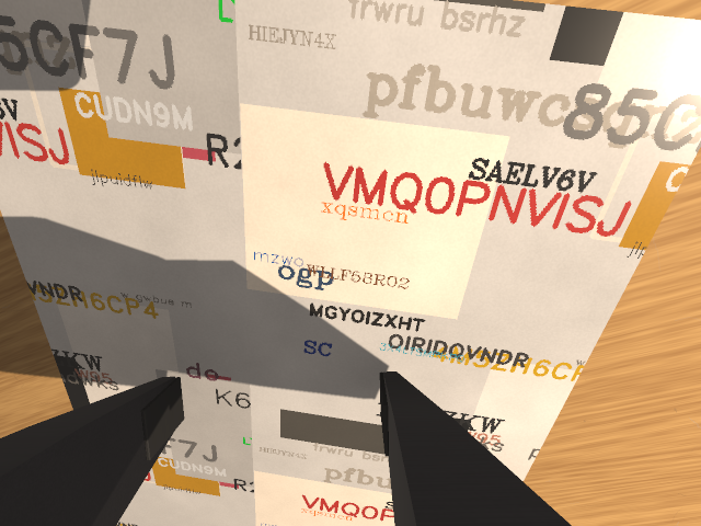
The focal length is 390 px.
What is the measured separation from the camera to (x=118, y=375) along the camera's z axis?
0.168 meters

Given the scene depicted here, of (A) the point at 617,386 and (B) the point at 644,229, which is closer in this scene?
(B) the point at 644,229

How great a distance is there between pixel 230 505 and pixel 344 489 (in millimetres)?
67

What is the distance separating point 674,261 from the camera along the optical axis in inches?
4.60

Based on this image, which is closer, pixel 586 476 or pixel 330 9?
pixel 330 9

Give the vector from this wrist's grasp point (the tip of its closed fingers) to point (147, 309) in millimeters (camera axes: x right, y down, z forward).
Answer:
(-51, -33, -1)

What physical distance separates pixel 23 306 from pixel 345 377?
13.2 centimetres

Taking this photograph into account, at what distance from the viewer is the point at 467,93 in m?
0.101

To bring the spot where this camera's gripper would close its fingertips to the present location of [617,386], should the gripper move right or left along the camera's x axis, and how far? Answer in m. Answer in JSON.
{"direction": "right", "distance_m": 0.124}

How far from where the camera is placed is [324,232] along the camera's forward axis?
0.409 ft

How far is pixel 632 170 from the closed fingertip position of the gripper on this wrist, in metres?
0.136

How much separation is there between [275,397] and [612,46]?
16.1 centimetres

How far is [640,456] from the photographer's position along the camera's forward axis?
157 millimetres

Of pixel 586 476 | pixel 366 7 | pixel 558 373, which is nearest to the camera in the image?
pixel 366 7

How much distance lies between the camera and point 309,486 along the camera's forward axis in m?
0.192

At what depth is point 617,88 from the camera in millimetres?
97

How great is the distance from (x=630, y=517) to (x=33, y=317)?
274mm

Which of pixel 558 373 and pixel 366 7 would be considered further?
pixel 558 373

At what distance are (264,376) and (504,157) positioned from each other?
120mm

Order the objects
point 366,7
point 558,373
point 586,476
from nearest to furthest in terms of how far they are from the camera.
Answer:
point 366,7
point 558,373
point 586,476

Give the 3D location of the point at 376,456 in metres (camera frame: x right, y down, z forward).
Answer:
(0.012, 0.087, 0.175)

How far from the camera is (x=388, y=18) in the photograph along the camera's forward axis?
0.095 m

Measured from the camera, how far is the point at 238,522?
21.5 cm

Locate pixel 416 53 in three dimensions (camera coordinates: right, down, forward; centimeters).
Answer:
(1.7, -5.3, 9.8)

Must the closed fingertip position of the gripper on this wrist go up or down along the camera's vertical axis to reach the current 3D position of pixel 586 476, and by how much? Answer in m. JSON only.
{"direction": "down", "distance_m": 0.040}

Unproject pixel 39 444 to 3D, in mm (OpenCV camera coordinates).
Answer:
(-72, 42, 89)

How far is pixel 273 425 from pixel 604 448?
13.9 centimetres
